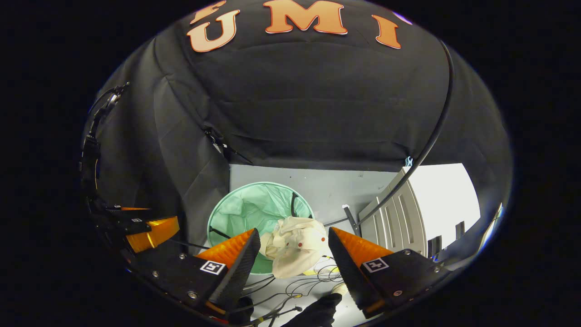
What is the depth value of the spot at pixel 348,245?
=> 10.0cm
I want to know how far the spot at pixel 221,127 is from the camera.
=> 83.0cm
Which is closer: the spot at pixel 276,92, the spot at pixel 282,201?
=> the spot at pixel 282,201
